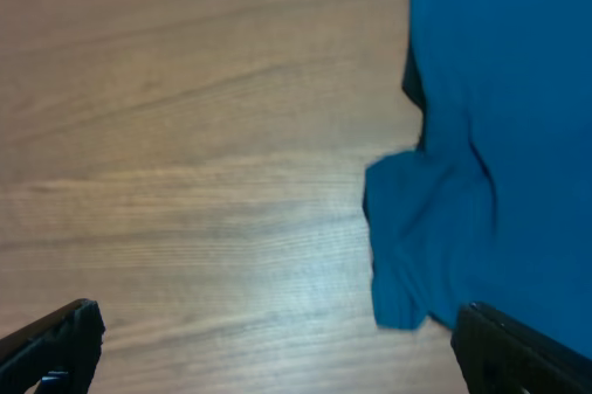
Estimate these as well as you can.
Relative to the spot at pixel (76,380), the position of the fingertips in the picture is higher.
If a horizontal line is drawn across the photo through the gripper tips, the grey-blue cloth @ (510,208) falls above it.
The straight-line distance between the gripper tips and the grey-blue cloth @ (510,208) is 0.301 m.
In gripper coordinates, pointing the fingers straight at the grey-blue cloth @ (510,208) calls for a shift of 0.197 m right and 0.083 m down.
